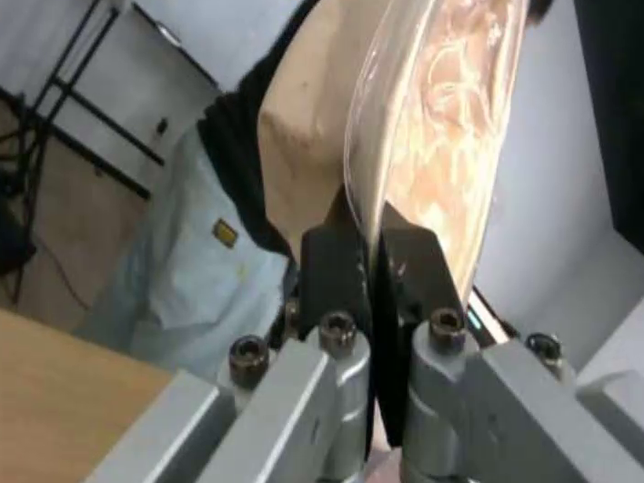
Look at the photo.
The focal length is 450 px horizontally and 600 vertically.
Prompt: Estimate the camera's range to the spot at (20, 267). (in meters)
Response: 1.7m

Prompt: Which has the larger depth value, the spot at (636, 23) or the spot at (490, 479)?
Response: the spot at (636, 23)

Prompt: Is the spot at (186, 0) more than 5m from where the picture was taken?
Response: no

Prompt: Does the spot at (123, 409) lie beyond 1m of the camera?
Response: no

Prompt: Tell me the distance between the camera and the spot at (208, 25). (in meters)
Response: 2.4m

